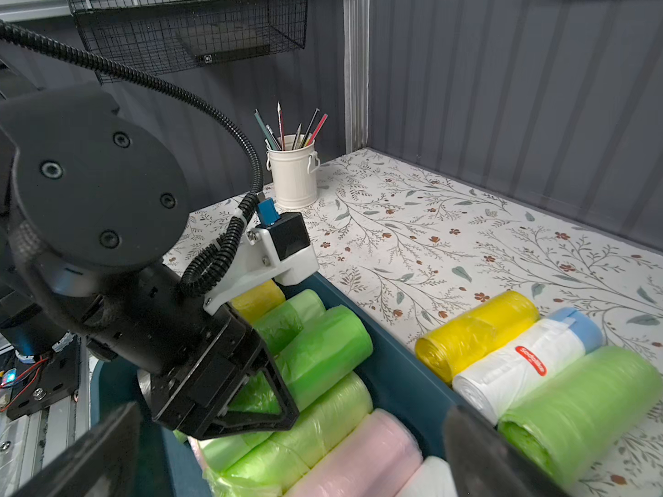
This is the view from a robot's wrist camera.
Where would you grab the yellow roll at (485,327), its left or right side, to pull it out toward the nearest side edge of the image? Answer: right
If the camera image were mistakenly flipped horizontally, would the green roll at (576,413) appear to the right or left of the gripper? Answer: left
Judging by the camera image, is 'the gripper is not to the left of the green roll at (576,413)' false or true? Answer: false
